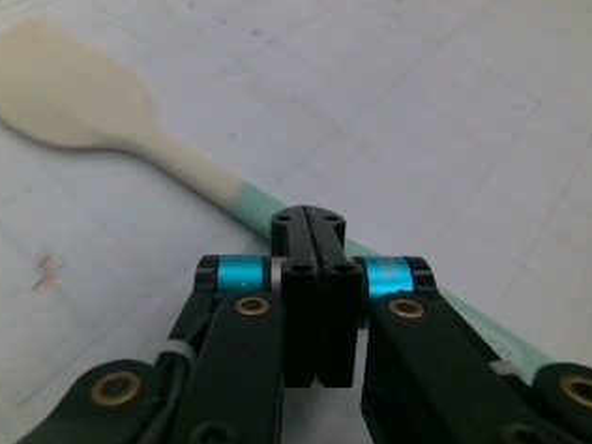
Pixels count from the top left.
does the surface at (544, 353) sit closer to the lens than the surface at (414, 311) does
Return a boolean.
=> false
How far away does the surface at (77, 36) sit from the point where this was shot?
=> ~144 mm
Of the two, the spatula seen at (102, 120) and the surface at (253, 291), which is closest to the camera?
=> the surface at (253, 291)
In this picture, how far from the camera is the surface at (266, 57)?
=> ~158 mm
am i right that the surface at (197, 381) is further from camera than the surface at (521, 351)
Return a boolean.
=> false
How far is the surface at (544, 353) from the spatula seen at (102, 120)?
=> ~146 mm
